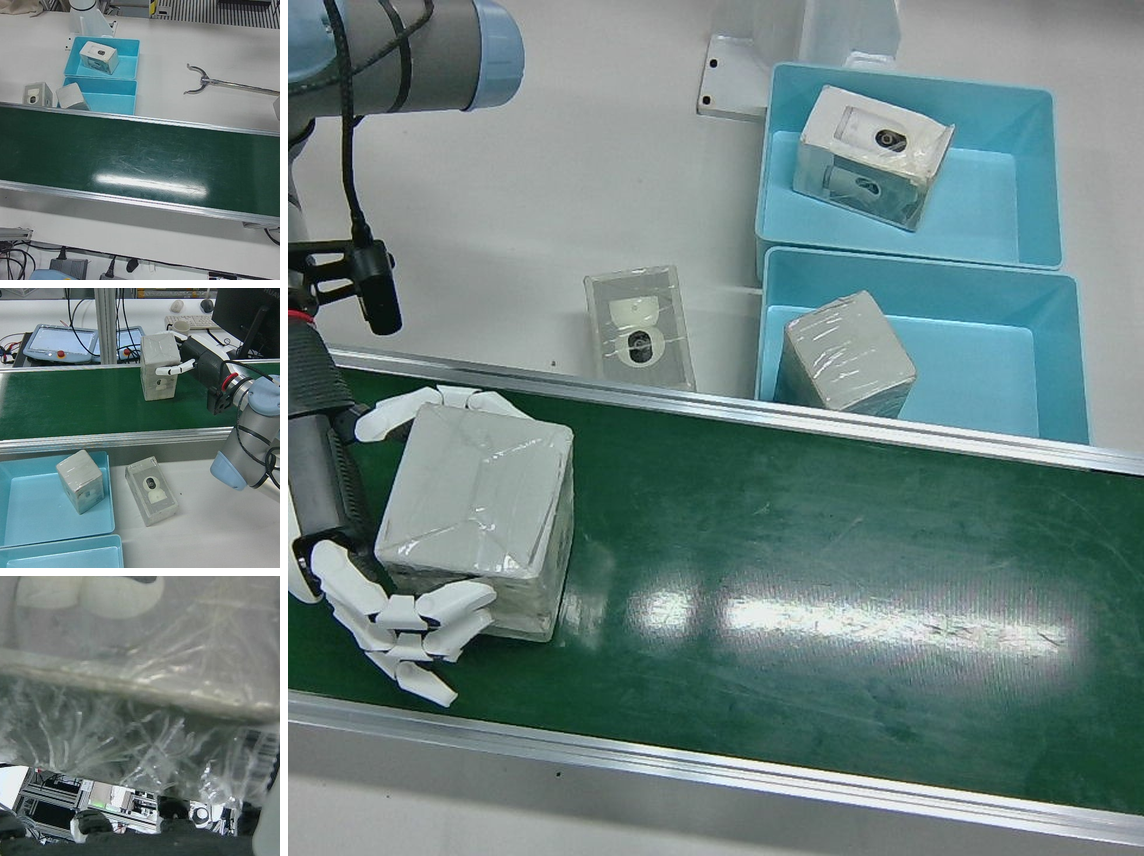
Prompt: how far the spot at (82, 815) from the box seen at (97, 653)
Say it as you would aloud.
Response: Ten centimetres

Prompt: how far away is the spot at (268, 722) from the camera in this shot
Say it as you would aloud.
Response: Eleven centimetres

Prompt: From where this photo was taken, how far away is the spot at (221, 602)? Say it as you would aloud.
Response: Thirteen centimetres

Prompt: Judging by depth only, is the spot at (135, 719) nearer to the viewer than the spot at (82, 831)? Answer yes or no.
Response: Yes

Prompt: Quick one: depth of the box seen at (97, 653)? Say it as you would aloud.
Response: Thirteen centimetres

